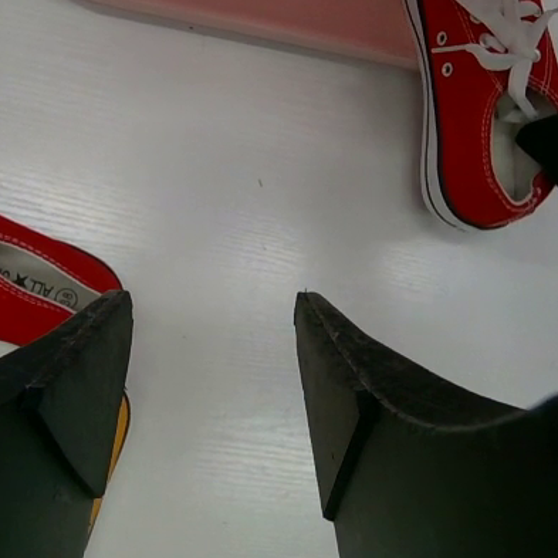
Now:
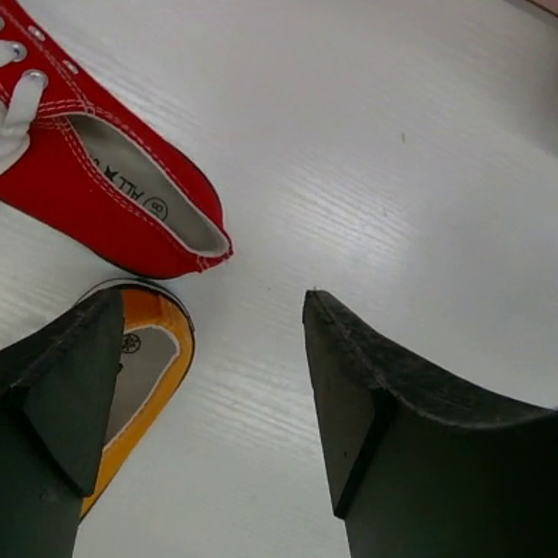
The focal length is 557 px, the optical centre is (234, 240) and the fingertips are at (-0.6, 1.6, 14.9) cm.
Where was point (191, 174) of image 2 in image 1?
[84, 262]
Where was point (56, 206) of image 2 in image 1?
out of view
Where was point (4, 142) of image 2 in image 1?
out of view
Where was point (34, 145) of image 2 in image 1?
out of view
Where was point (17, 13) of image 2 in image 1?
out of view
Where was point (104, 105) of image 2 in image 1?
out of view
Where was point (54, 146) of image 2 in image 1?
out of view
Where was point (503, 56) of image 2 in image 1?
[327, 99]
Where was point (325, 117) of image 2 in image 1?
[191, 183]
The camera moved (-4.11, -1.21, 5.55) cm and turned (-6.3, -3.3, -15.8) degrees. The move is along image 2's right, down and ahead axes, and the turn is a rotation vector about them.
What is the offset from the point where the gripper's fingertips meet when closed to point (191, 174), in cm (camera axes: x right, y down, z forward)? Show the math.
Match in image 1: (84, 262)
Lens distortion: small
Without the rotation = (84, 262) rotated by (6.3, 3.3, 15.8) degrees = (125, 165)
Disparity in x = 125 − 191 = -66 px
Pixels from centre = 125 − 234 = -109 px
Depth = (focal length × move right − pixels from centre × move ahead) ÷ disparity = (557 × (-4.11) − (-109) × 5.55) ÷ (-66) = (-2289.27 − (-604.95)) ÷ (-66) = -1684.32 ÷ (-66) = 25.5 cm
Right of the camera = (x − centre x) × depth ÷ focal length = (191 − 234) × 25.5 ÷ 557 = -2.0 cm
Down from the camera = (y − centre y) × depth ÷ focal length = (174 − 240) × 25.5 ÷ 557 = -3.0 cm
Offset = (right, down, depth) − fingertips = (-2.0, -3.0, 25.5) − (-0.6, 1.6, 14.9) = (-1.4, -4.6, 10.6) cm
Is that point where the fingertips would close? no
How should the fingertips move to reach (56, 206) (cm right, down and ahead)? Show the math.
Match in image 1: out of view, so can't triangulate
Estimated depth ≈ 24.9 cm
Right of the camera = (x − centre x) × depth ÷ focal length = (56 − 234) × 24.9 ÷ 557 = -8.0 cm
Down from the camera = (y − centre y) × depth ÷ focal length = (206 − 240) × 24.9 ÷ 557 = -1.5 cm
Offset = (right, down, depth) − fingertips = (-8.0, -1.5, 24.9) − (-0.6, 1.6, 14.9) = (-7.4, -3.1, 10.0) cm
Is that point where the fingertips would close? no
